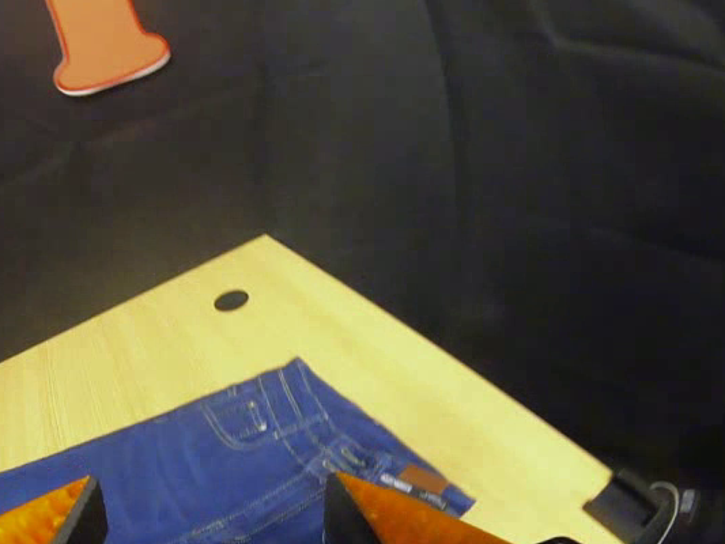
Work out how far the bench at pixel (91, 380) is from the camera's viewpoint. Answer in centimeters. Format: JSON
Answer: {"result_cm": 47.9}
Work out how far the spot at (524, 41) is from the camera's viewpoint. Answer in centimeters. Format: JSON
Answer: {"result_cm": 57.3}
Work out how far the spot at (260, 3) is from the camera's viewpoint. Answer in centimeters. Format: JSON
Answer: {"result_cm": 52.3}
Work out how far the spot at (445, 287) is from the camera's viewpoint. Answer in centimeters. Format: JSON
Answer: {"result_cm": 90.9}
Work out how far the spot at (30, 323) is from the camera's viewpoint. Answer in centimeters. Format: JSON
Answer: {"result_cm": 52.1}
